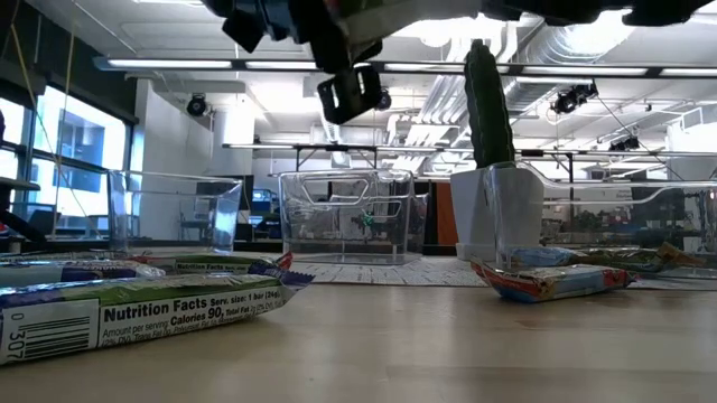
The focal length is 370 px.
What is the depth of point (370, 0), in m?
0.306
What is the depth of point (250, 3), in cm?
31.3
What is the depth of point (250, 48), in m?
0.363
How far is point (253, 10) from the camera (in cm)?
31.4
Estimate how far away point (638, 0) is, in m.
0.236
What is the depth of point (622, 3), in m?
0.241
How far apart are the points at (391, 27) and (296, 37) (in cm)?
9.1
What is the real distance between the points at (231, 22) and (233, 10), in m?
0.011
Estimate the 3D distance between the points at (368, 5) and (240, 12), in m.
0.122
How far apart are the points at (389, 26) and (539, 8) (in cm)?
10.6
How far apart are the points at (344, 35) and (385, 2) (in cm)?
9.3
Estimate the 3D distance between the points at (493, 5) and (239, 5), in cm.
22.0
